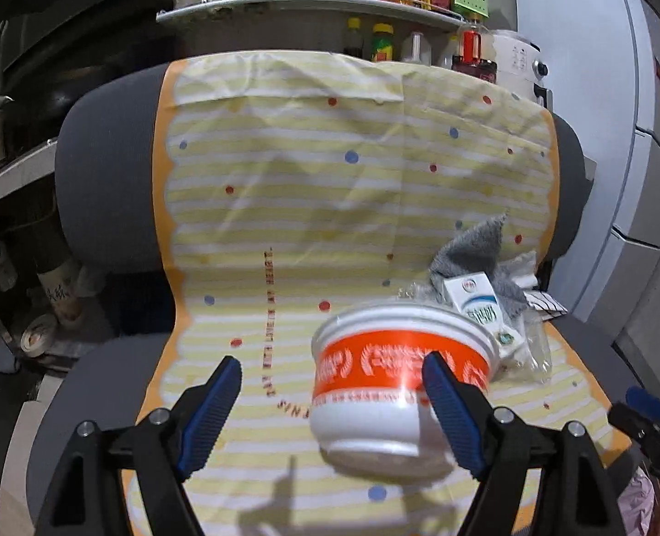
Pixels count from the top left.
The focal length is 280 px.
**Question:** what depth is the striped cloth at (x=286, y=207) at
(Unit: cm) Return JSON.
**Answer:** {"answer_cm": 31.7}

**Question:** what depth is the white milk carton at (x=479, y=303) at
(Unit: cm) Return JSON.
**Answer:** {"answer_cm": 28.4}

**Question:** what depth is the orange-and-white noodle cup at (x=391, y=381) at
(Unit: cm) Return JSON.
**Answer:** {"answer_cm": 13.5}

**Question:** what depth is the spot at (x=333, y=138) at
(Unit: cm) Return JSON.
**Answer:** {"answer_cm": 29.5}

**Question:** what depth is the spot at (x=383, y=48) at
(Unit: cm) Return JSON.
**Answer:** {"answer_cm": 56.0}

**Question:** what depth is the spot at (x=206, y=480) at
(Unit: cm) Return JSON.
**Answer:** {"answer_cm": 17.4}

